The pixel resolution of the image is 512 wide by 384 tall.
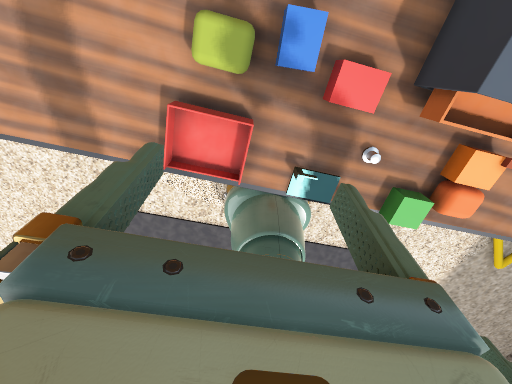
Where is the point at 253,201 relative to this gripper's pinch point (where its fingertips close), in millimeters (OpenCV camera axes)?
(-10, 55, 1003)

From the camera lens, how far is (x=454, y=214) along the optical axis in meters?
0.55

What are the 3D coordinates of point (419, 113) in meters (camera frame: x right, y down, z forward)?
(0.339, -0.163, 0.496)

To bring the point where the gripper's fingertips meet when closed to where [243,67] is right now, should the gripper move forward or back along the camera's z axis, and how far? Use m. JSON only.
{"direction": "forward", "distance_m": 0.251}

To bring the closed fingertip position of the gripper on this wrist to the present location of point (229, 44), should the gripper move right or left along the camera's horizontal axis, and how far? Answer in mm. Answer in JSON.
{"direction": "left", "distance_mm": 41}

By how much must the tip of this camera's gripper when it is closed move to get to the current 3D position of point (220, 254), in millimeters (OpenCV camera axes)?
(-8, 26, -88)

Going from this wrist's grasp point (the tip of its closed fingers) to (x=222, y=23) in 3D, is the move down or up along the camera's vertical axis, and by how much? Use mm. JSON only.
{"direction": "up", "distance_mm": 253}

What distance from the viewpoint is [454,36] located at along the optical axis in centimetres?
39.5

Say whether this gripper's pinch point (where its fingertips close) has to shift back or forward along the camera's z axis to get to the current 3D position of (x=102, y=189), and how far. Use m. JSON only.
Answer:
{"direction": "back", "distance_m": 0.059}

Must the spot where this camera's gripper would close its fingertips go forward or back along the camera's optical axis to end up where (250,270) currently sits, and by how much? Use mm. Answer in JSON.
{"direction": "back", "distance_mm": 91}

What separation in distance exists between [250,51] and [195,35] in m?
0.09

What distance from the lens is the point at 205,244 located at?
5.380 feet

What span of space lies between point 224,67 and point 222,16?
0.231 feet

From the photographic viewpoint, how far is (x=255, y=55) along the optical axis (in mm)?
440

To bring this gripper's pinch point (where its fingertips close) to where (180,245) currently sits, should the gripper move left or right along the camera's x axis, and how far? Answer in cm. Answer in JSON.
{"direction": "left", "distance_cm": 1.8}

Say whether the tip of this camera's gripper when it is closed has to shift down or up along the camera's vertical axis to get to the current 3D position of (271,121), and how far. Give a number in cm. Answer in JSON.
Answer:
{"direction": "up", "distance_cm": 13.7}

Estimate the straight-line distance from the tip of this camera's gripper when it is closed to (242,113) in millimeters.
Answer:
369

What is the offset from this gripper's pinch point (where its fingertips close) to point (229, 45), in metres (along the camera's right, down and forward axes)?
(-0.041, -0.227, 0.233)

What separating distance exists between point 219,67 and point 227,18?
0.230 ft

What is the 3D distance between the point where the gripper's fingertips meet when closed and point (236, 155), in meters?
0.38
